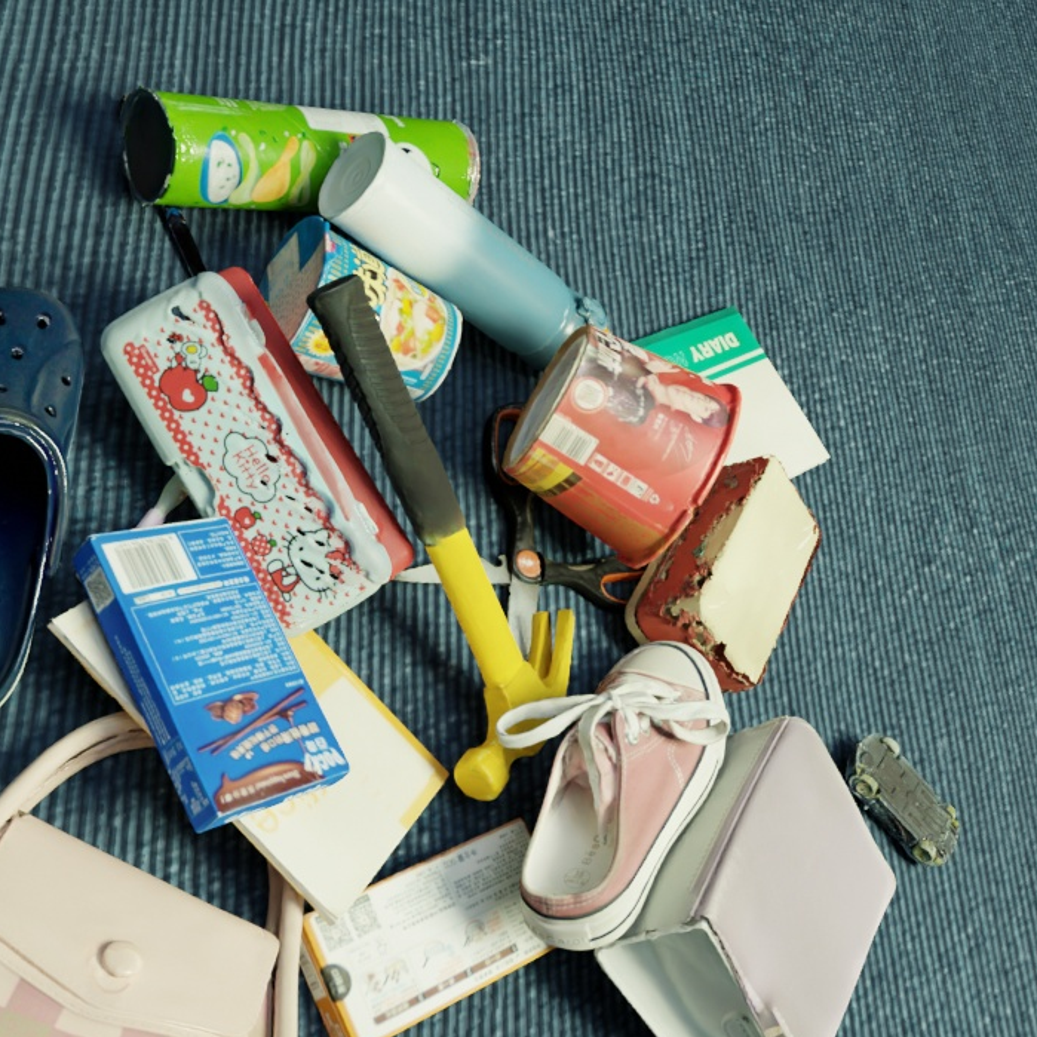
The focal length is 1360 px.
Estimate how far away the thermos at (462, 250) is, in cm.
90.8
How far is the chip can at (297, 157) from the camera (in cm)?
89.5
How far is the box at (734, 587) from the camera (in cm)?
93.3
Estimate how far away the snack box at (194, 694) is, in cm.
69.1
